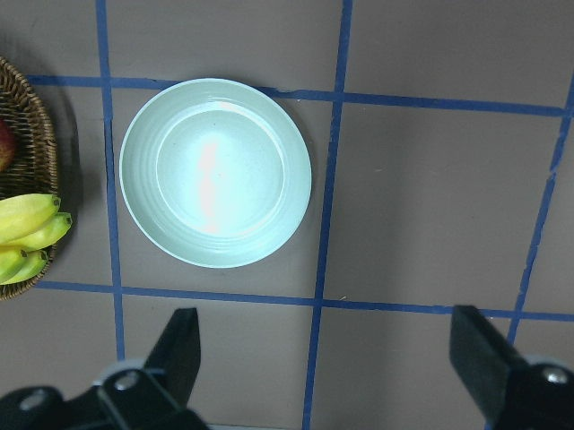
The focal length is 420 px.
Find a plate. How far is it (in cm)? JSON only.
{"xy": [216, 166], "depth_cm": 44.1}
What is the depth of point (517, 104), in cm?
42.8
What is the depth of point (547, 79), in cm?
42.0
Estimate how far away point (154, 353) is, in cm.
11.3
